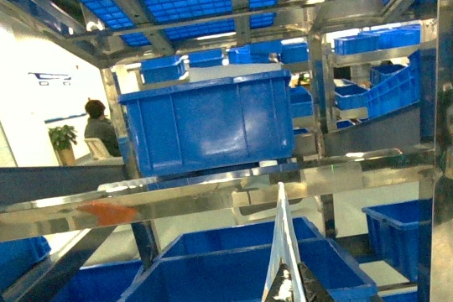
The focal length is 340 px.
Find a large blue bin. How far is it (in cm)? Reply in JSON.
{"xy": [222, 122], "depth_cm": 67.6}
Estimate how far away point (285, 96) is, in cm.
66.9
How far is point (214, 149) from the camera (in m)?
0.688
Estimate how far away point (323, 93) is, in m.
1.016
